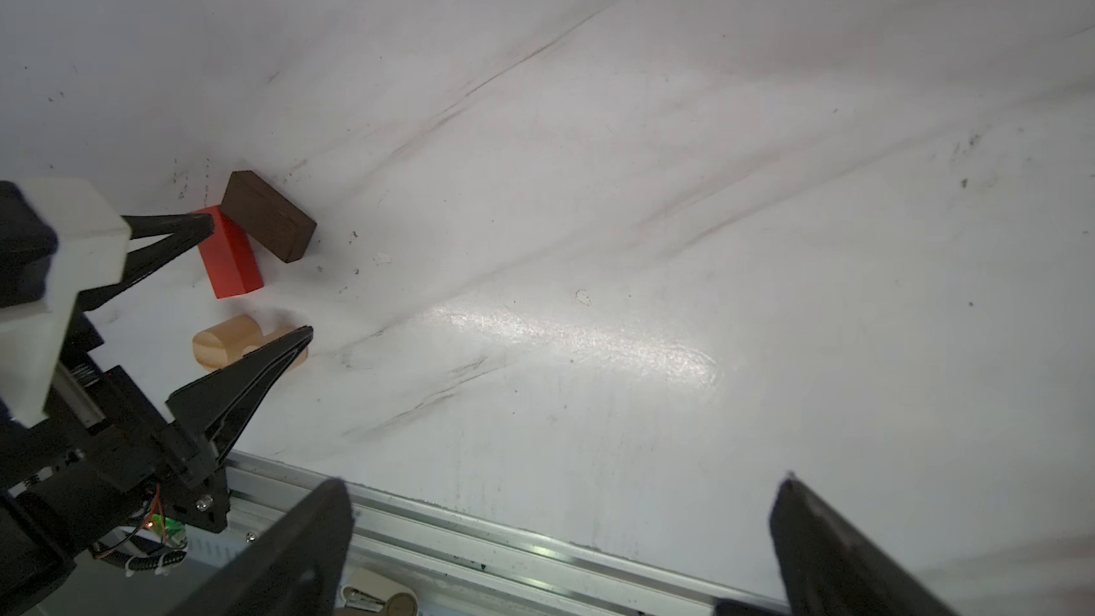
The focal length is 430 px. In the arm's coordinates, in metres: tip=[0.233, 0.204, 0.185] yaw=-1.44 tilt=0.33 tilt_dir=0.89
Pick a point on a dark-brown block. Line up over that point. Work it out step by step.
Dark-brown block: pixel (257, 208)
Where the gripper would land: (623, 280)
Error right in the image ≈ -0.241 m
Error up in the image ≈ 0.037 m
Image right, in the arm's axes = (cos(yaw), sin(yaw)) = (cos(-1.44), sin(-1.44)) = (0.130, -0.991)
Image up, in the arm's axes = (-sin(yaw), cos(yaw)) = (0.991, 0.130)
Move = error right · image right + error up · image up = -0.241 · (0.130, -0.991) + 0.037 · (0.991, 0.130) = (0.005, 0.244) m
Goal = tip + move = (0.233, 0.204) + (0.005, 0.244) = (0.238, 0.448) m
Length of the move = √(0.005² + 0.244²) = 0.244 m
Lined up before moving (within 0.02 m)? 0.244 ≥ 0.02, so no
